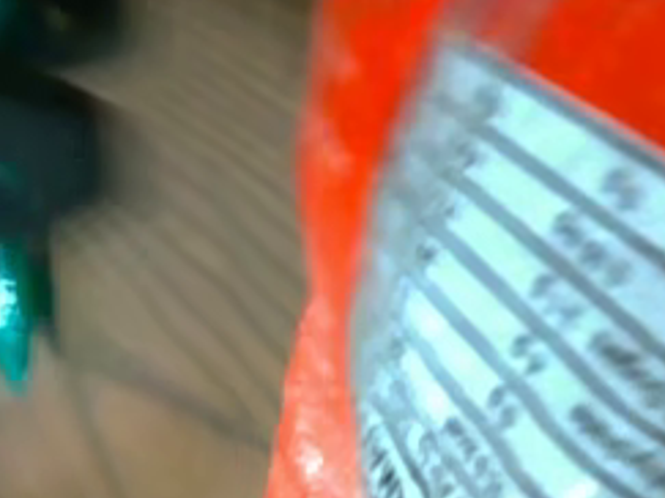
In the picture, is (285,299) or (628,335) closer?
(628,335)

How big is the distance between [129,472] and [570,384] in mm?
198

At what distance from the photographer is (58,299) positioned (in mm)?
261

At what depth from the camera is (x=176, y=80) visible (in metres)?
0.185

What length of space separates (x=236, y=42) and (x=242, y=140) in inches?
0.66

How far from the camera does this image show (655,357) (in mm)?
55

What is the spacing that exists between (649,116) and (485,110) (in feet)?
0.048

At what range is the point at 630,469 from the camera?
0.055 m

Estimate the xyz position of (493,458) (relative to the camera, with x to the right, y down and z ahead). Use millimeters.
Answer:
(12, 15, 63)

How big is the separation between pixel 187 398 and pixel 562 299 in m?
0.153

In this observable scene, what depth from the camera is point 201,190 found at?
7.23 inches

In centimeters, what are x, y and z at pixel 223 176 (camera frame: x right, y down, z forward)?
(-1.9, -1.3, 17.6)

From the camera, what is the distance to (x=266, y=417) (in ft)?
0.575

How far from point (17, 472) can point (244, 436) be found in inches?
6.82

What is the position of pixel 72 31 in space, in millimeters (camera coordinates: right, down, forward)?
(-38, -33, 149)

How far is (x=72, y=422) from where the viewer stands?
268 mm

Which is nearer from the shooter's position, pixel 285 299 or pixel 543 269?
pixel 543 269

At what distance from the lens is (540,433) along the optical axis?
6.0 cm

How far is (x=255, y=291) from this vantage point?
0.171 meters

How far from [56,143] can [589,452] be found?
79 mm
